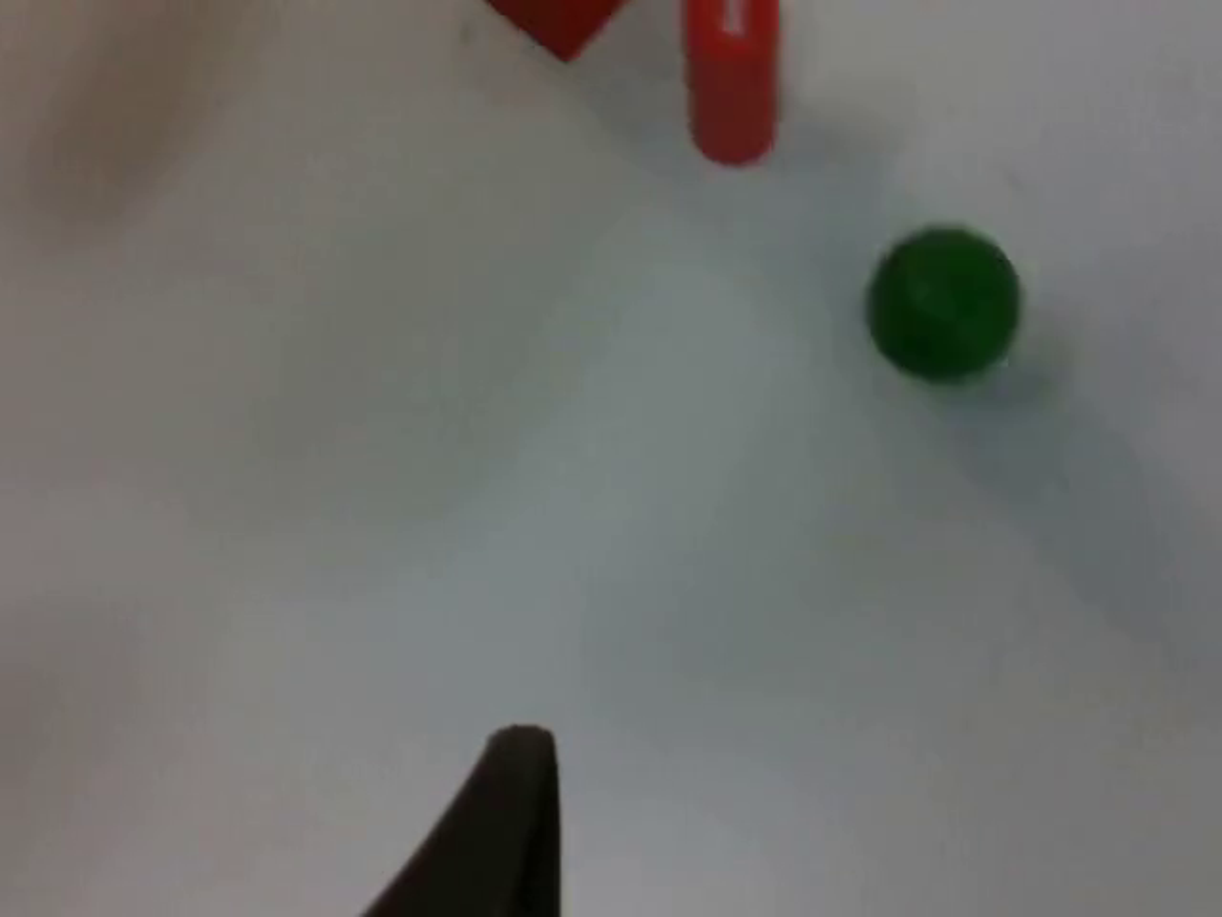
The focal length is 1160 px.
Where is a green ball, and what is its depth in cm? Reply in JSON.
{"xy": [944, 291], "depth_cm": 32.9}
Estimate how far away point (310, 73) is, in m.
0.415
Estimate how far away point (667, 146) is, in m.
0.398
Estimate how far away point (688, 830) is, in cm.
34.7
